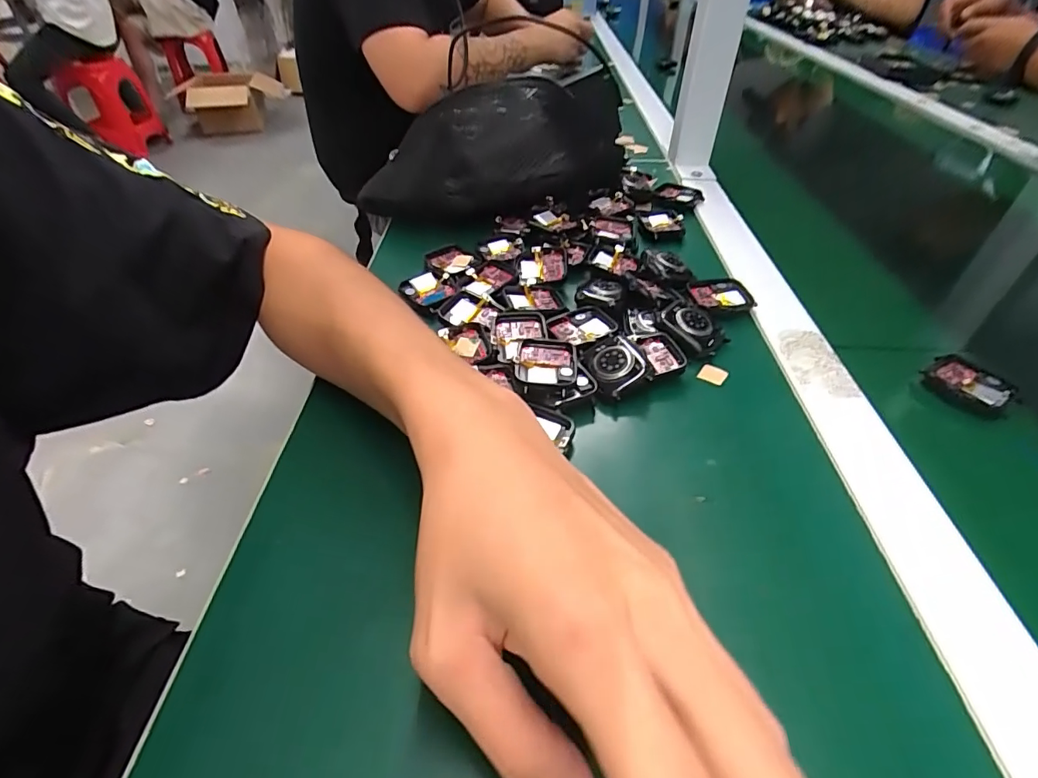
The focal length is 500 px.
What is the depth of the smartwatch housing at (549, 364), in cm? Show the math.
Endpoints: (514, 364), (577, 363)
True size ≈ 3.8 cm
Size in pixels = sqrt((577 - 514)^2 + (364 - 363)^2) = 63 px
Depth = focal length * true size / size in pixels = 500 * 3.8 / 63 = 30.2 cm
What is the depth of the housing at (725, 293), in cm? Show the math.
Endpoints: (691, 299), (749, 293)
True size ≈ 4.2 cm
Size in pixels = sqrt((749 - 691)^2 + (299 - 293)^2) = 58 px
Depth = focal length * true size / size in pixels = 500 * 4.2 / 58 = 36.2 cm
